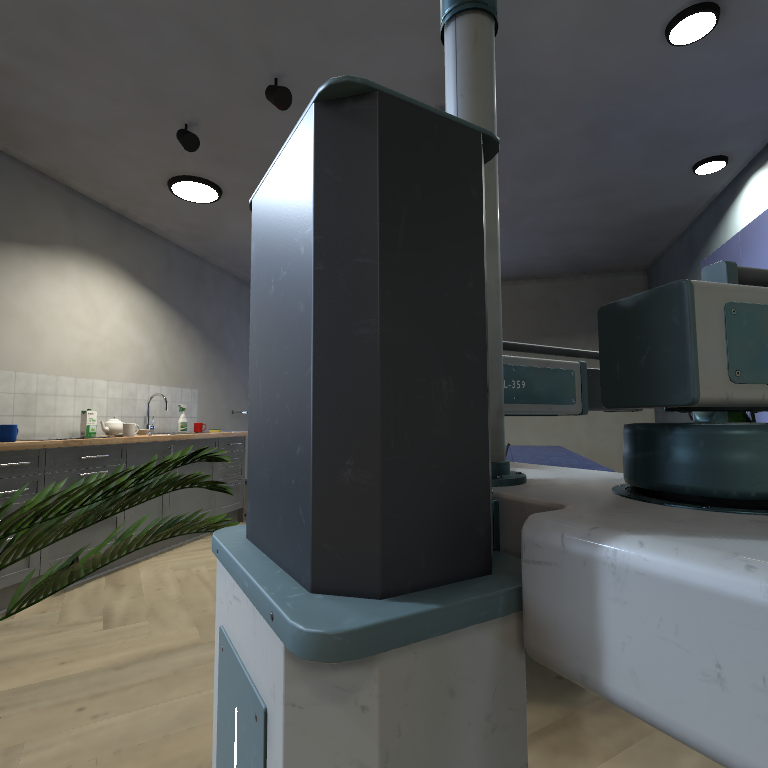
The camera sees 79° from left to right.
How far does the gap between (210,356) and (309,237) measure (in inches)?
204.66

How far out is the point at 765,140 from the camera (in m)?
2.98

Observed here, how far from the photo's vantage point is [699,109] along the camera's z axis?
105.35 inches

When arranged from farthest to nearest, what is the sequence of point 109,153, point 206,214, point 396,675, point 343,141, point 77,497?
point 206,214, point 109,153, point 77,497, point 343,141, point 396,675

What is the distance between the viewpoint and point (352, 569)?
272 mm

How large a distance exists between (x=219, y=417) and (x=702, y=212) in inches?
203.25

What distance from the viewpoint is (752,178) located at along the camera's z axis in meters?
3.19

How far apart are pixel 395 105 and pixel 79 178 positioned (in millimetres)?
4040

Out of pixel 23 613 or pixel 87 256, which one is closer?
pixel 23 613

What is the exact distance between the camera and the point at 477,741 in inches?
10.46

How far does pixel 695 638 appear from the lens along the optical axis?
0.20 meters

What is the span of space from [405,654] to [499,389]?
0.26 metres

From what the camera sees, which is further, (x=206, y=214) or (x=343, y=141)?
(x=206, y=214)

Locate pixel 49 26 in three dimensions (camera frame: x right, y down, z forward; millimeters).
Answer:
(-1513, -1617, 2085)

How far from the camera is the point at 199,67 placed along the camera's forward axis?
7.651 ft

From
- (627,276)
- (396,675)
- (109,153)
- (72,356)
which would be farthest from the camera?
(627,276)

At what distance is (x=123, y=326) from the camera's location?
156.21 inches

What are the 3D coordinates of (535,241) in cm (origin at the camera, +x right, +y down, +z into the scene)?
(152.6, -143.5, 464.3)

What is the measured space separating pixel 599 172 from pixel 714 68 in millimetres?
1000

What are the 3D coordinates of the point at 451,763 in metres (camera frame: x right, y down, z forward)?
(0.037, 0.210, 0.256)

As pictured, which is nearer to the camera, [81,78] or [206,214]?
[81,78]

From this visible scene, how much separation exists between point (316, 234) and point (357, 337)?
0.07 metres

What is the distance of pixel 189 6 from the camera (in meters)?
1.99
